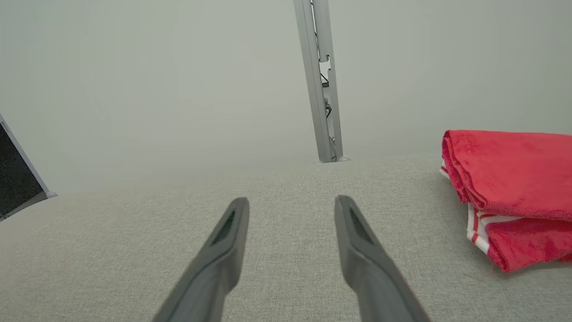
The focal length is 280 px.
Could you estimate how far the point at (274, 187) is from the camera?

I'd say 41.2 centimeters.

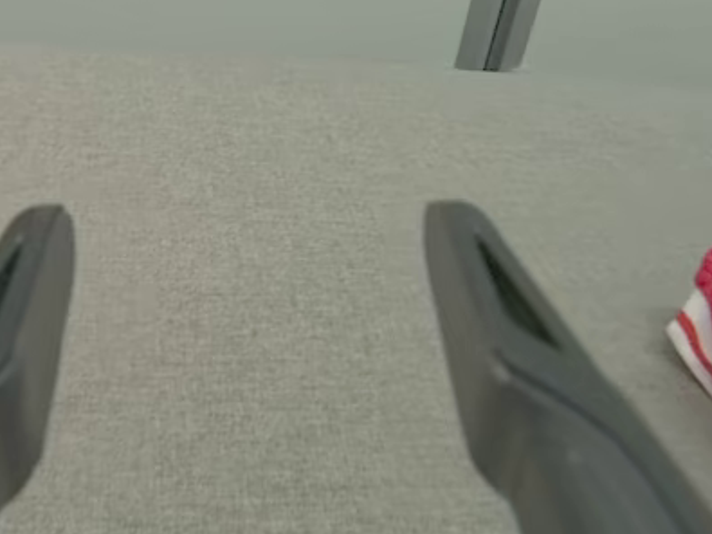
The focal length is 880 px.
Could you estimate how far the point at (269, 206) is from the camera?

I'd say 32.4 centimeters.

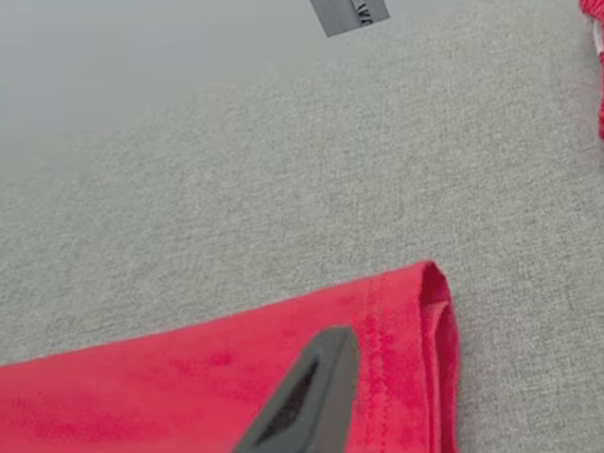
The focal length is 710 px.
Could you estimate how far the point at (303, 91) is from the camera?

I'd say 37.3 centimeters.

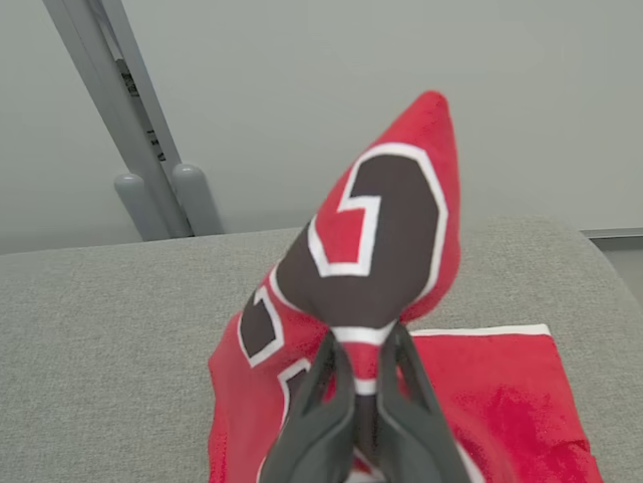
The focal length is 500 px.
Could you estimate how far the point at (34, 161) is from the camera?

I'd say 64.2 centimeters.

